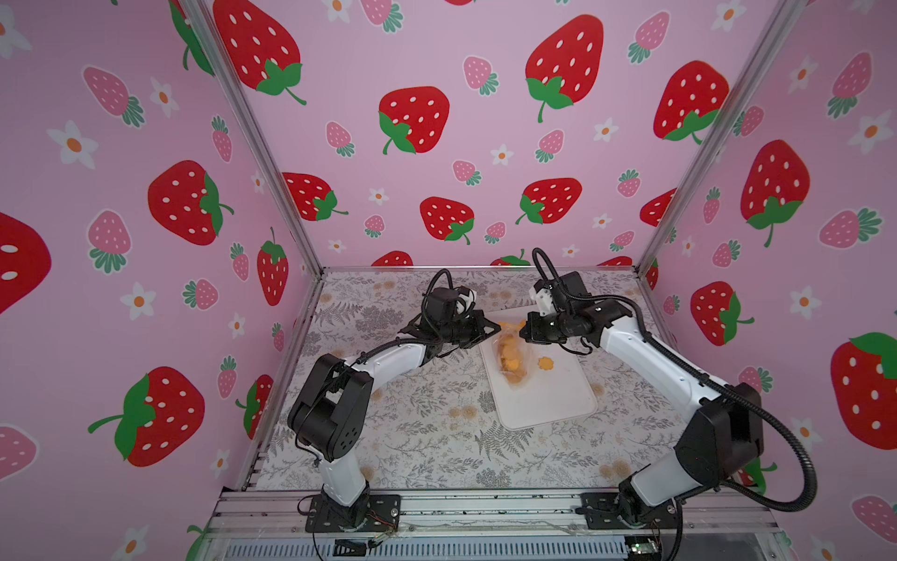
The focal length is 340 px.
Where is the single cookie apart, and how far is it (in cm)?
(545, 363), 99.0 cm
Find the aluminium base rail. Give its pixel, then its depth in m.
(695, 525), 0.739 m
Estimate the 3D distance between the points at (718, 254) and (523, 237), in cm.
55.1
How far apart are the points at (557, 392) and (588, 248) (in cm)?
56.4
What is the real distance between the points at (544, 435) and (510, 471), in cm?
12.6
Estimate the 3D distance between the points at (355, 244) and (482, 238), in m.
0.447
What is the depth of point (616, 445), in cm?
85.4
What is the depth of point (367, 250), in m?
1.215
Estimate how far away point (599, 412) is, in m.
0.902
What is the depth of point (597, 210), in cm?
110.3
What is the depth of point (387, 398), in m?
0.929
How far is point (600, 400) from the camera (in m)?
0.924
